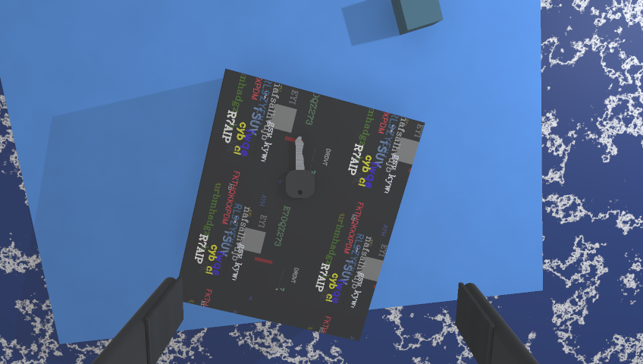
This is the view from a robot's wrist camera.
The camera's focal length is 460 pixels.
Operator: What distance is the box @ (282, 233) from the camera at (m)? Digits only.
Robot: 0.399
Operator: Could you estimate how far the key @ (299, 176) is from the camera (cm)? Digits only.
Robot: 38.7
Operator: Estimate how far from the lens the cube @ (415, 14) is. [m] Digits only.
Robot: 0.422
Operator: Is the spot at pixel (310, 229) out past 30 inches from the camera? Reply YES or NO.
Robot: NO
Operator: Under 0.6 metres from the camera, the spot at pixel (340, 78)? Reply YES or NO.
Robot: YES
